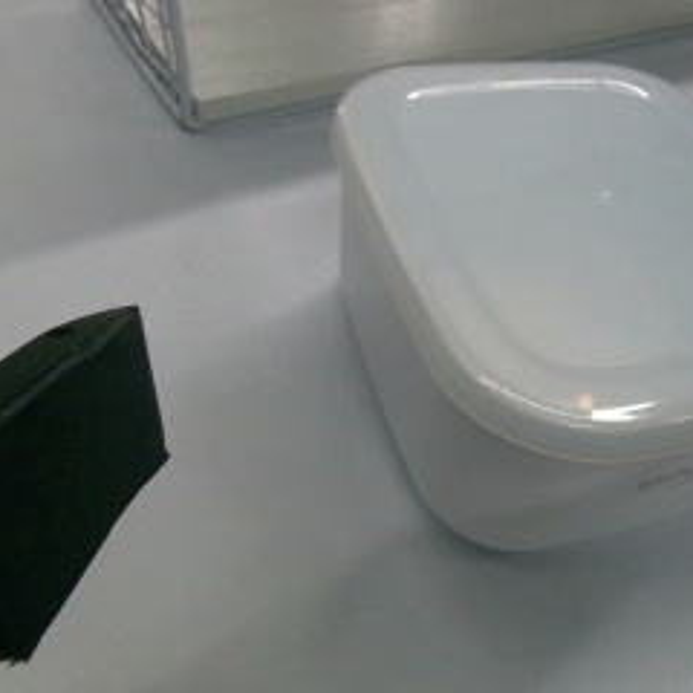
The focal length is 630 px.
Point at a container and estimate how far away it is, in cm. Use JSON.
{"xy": [587, 272], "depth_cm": 13.8}
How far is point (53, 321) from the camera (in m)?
0.181
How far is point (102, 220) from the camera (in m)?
0.212
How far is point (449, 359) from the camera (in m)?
0.118
